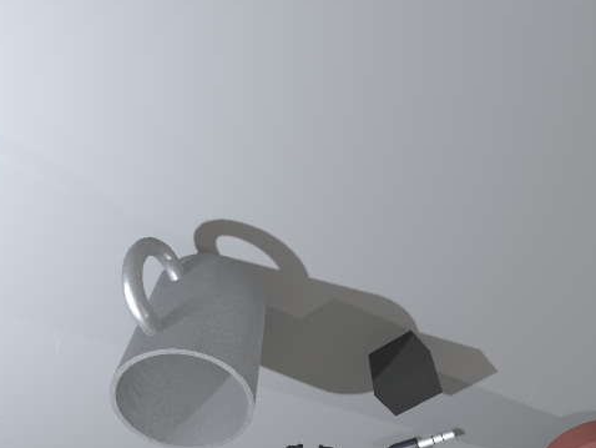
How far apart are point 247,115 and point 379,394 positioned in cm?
19.0

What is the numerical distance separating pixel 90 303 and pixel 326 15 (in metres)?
0.231

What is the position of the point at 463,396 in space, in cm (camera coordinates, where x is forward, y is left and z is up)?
(36.5, -12.4, -12.9)

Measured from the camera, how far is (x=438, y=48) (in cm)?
25.3

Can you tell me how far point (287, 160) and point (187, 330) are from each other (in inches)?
4.21

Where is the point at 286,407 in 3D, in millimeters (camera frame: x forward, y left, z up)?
(374, 9, -140)

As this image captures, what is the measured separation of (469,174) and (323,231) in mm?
90

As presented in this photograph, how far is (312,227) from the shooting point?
0.989ft

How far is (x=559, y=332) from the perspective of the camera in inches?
13.21

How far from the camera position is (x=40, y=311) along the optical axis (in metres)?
0.334

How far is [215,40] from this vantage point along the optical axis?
0.254m

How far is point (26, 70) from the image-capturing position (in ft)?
0.860

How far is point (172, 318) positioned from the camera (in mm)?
254

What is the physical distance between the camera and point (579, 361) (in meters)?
0.347
